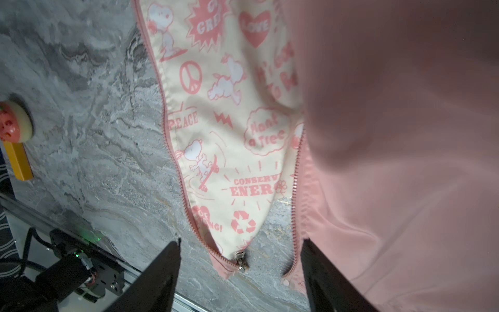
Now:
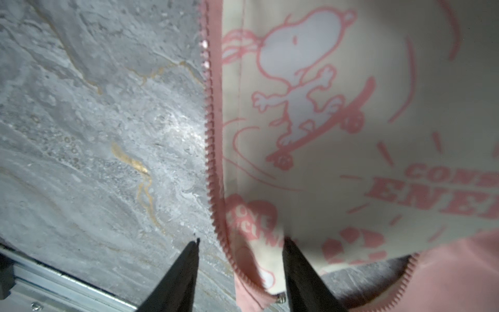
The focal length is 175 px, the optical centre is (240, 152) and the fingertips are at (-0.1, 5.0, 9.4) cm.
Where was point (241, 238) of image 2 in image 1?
[205, 228]
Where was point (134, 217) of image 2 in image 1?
[169, 230]
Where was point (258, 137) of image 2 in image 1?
[194, 180]
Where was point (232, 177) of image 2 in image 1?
[191, 198]
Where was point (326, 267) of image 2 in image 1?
[240, 236]
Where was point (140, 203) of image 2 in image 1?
[170, 222]
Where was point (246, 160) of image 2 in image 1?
[194, 190]
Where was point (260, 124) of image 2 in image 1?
[194, 176]
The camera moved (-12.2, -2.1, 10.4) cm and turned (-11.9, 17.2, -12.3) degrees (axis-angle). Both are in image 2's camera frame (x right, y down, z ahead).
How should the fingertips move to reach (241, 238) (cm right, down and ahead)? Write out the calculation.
In image 1: (205, 228)
Lens distortion: small
Without the rotation = (205, 228) rotated by (11.9, -17.2, 12.3) degrees = (136, 179)
Parallax in x = 136 - 241 = -105 px
Pixels from centre = 136 - 240 = -104 px
Depth = (focal length * move right - pixels from centre * move ahead) / parallax = (175 * (-12.2) - (-104) * 10.4) / (-105) = (-2135 - (-1081.6)) / (-105) = -1053.4 / (-105) = 10.0 cm
Right of the camera ~ 0.1 cm
Down from the camera ~ 4.7 cm
Offset = (right, down, depth) - fingertips = (0.1, 4.7, 10.0) - (-0.1, 5.0, 9.4) = (0.2, -0.3, 0.6) cm
Between the fingers? maybe
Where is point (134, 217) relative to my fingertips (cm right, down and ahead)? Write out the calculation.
In image 1: (169, 230)
Lens distortion: small
Without the rotation = (169, 230) rotated by (11.9, -17.2, 12.3) degrees = (90, 176)
Parallax in x = 90 - 134 = -44 px
Pixels from centre = 90 - 240 = -150 px
Depth = (focal length * move right - pixels from centre * move ahead) / parallax = (175 * (-12.2) - (-150) * 10.4) / (-44) = (-2135 - (-1560)) / (-44) = -575 / (-44) = 13.1 cm
Right of the camera ~ -7.9 cm
Down from the camera ~ 4.6 cm
Offset = (right, down, depth) - fingertips = (-7.9, 4.6, 13.1) - (-0.1, 5.0, 9.4) = (-7.8, -0.4, 3.7) cm
Between the fingers? no
